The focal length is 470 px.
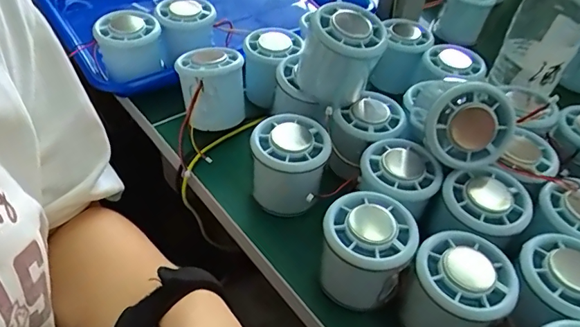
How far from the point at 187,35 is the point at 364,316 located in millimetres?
297

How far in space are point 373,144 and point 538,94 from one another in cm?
16.0

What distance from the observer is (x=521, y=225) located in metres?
0.300

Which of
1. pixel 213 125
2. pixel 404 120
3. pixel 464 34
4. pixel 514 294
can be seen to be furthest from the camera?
pixel 464 34

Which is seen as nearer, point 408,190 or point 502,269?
point 502,269

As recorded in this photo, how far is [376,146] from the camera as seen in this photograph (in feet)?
1.125

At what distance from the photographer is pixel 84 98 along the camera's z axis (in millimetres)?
316

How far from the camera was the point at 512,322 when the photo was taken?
0.274 metres

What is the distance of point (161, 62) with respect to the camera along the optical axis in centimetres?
46.0

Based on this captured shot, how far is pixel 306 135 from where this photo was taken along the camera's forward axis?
33.4 centimetres

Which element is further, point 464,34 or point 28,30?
point 464,34

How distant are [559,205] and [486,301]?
4.09 inches

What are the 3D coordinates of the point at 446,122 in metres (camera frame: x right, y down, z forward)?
(0.100, -0.026, 0.302)

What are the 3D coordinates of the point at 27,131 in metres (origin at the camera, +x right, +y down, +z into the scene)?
(-0.148, -0.018, 0.266)

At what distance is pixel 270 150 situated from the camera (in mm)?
329

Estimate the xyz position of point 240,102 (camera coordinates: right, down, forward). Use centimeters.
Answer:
(-4.4, -5.4, 41.9)

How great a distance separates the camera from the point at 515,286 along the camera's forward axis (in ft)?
0.864

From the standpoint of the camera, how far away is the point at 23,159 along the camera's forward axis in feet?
0.867

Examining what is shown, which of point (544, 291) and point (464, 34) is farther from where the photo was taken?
point (464, 34)

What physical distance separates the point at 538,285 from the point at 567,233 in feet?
0.162

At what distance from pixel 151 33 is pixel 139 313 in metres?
0.268

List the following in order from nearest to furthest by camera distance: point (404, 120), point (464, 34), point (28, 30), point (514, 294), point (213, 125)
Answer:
point (514, 294) → point (28, 30) → point (404, 120) → point (213, 125) → point (464, 34)
